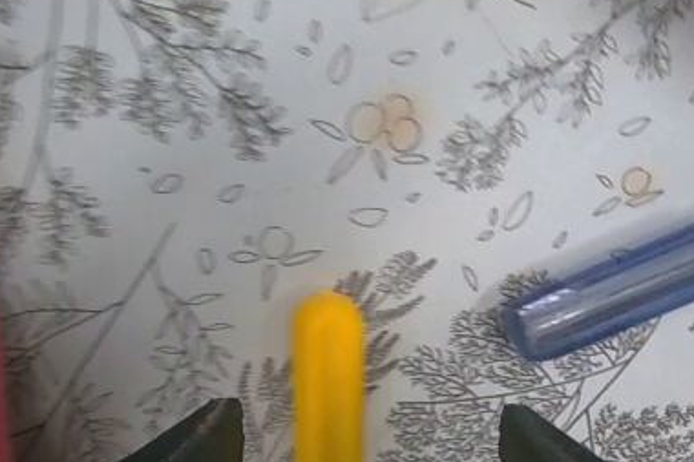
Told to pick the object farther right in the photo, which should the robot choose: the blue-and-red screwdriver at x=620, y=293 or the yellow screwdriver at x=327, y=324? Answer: the blue-and-red screwdriver
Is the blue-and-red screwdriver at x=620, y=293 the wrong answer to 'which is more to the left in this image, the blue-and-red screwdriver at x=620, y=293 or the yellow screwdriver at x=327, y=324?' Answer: yes
